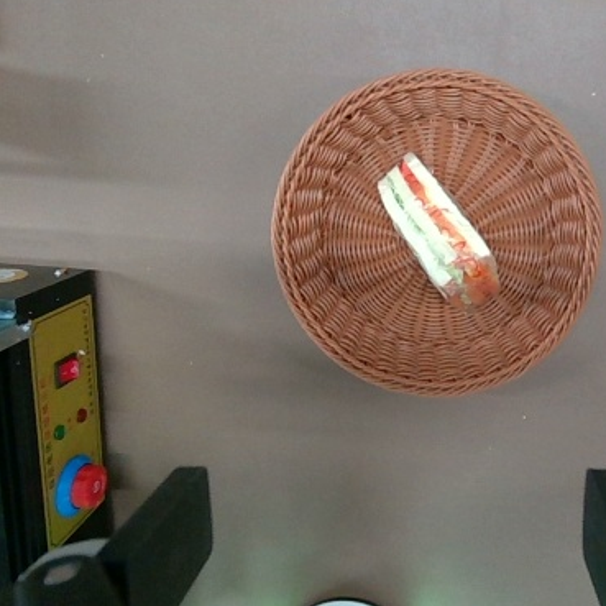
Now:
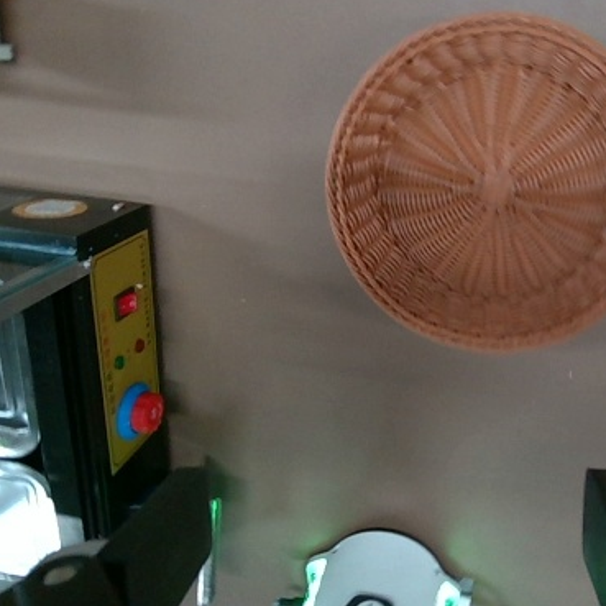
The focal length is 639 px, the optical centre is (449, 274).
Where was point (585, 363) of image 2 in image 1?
[538, 405]
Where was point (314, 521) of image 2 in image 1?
[270, 596]
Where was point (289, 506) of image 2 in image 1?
[244, 582]
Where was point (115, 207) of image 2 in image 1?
[57, 273]
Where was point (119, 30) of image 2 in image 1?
[63, 100]
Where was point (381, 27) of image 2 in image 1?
[321, 88]
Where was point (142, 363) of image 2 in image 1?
[84, 434]
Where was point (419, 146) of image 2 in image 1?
[362, 199]
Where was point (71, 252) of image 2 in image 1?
[9, 315]
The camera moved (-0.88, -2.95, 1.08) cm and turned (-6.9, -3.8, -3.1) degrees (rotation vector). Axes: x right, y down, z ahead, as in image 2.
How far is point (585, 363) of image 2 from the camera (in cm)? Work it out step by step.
Same point in image 1: (538, 405)
Lens distortion: small
Corrected for the turn = (538, 405) rotated by (6.9, 3.8, 3.1) degrees = (575, 333)
Parallax in y = 333 - 363 = -30 px
Pixels from centre = 333 - 274 = 59 px
Depth = (focal length * move down - pixels from centre * move ahead) / parallax = (639 * (-2.95) - 59 * 1.08) / (-30) = (-1885.05 - 63.72) / (-30) = -1948.77 / (-30) = 65.0 cm
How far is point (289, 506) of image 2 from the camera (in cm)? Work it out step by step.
Same point in image 1: (244, 582)
Lens distortion: small
Corrected for the turn = (244, 582) rotated by (6.9, 3.8, 3.1) degrees = (285, 478)
Parallax in y = 478 - 506 = -28 px
Pixels from centre = 478 - 274 = 204 px
Depth = (focal length * move down - pixels from centre * move ahead) / parallax = (639 * (-2.95) - 204 * 1.08) / (-28) = (-1885.05 - 220.32) / (-28) = -2105.37 / (-28) = 75.2 cm
